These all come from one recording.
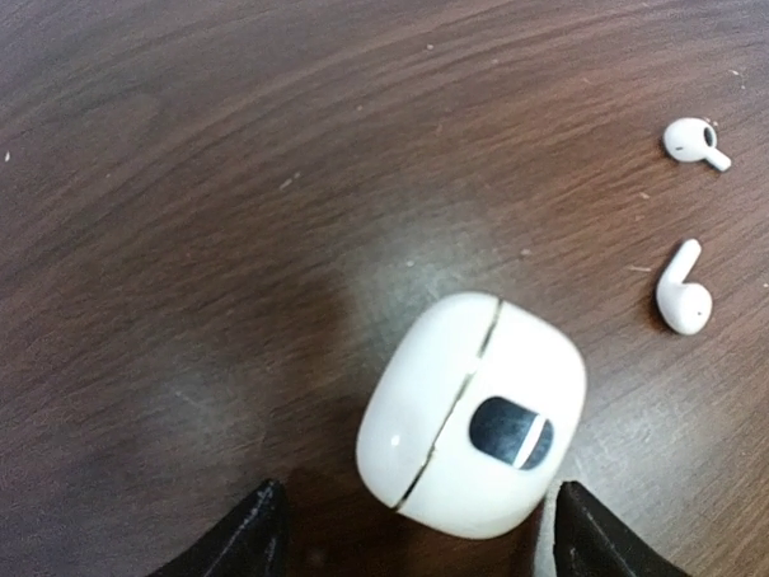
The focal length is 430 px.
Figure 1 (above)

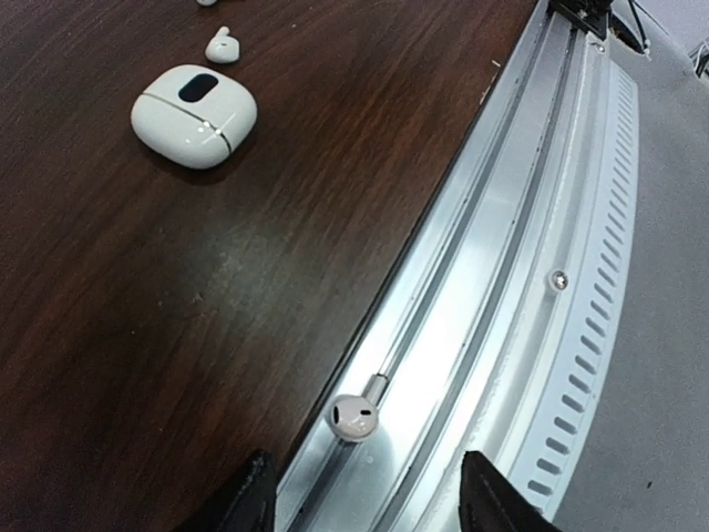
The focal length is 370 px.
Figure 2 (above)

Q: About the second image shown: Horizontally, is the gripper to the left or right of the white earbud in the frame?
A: Right.
